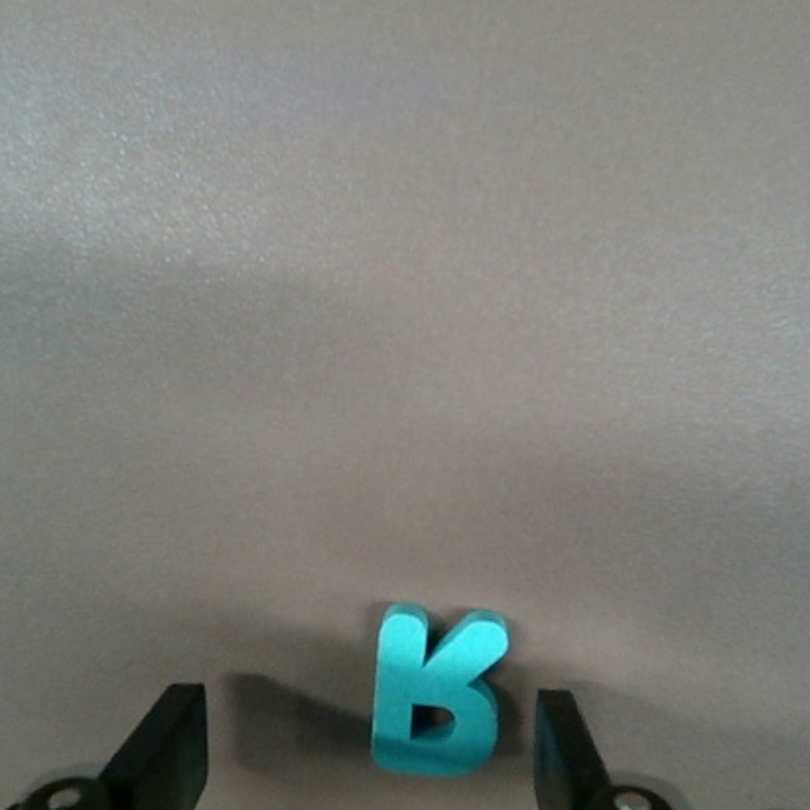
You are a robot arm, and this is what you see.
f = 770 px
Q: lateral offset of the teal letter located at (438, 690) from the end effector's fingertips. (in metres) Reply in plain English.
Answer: I need to move sideways to line up with the teal letter located at (438, 690), and the move is 0.014m right.
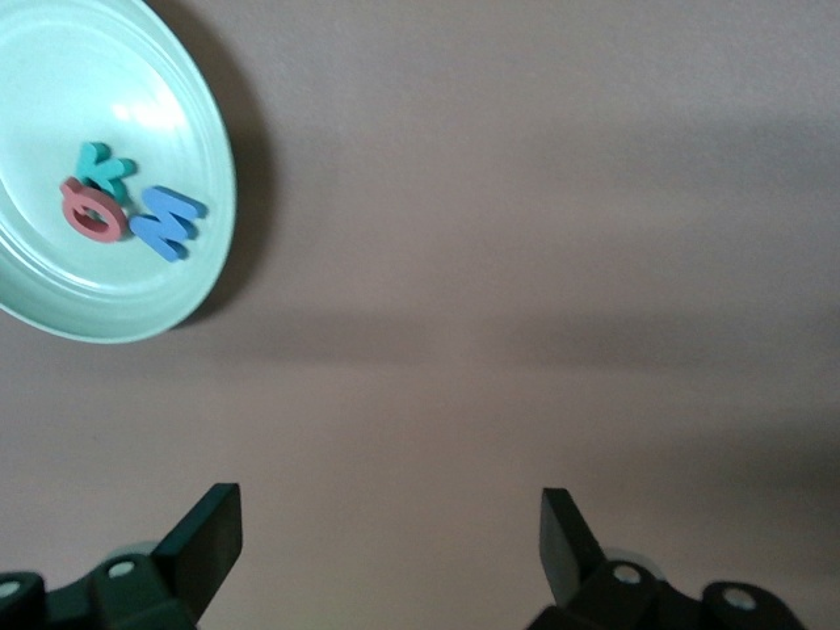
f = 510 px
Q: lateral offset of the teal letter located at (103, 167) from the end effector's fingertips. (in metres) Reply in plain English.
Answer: I need to move sideways to line up with the teal letter located at (103, 167), and the move is 0.164m left.
